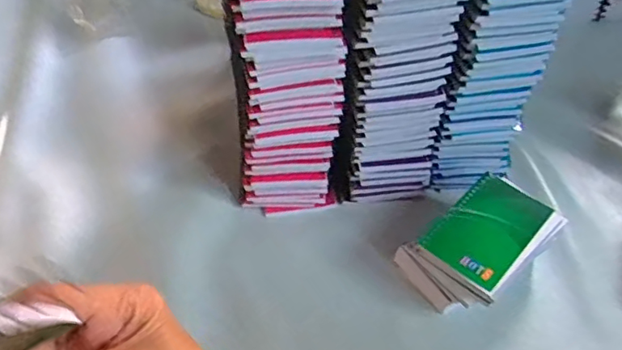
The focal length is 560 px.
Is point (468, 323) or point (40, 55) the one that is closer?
point (468, 323)

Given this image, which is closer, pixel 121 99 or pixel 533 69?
pixel 533 69

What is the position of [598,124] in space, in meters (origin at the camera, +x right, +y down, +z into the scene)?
(0.387, -0.068, 0.739)

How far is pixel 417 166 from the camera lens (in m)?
0.627

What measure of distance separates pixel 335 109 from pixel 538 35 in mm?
203

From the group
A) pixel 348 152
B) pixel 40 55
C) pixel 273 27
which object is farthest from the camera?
pixel 40 55

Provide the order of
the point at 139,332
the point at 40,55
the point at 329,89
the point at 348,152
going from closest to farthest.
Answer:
the point at 139,332, the point at 329,89, the point at 348,152, the point at 40,55

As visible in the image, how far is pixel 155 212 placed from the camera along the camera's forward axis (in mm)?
607

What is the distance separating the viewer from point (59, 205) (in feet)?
2.042

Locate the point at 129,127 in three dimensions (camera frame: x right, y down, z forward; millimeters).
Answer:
(-221, -57, 700)

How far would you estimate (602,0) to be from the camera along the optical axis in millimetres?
923

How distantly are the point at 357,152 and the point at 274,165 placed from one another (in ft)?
0.293

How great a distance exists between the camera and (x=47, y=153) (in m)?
0.679

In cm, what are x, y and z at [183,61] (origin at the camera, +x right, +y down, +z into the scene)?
(-17.3, -15.3, 78.3)

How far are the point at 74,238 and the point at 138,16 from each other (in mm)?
410

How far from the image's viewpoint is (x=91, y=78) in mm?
770

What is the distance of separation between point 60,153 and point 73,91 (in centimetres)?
11.1

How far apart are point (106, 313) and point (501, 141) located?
499 mm

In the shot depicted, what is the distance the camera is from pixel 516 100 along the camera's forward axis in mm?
587

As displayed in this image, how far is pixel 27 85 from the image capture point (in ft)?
2.534

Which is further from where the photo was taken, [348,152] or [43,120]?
[43,120]

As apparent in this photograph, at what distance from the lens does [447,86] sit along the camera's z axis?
1.828ft

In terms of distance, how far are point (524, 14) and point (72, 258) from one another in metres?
0.494
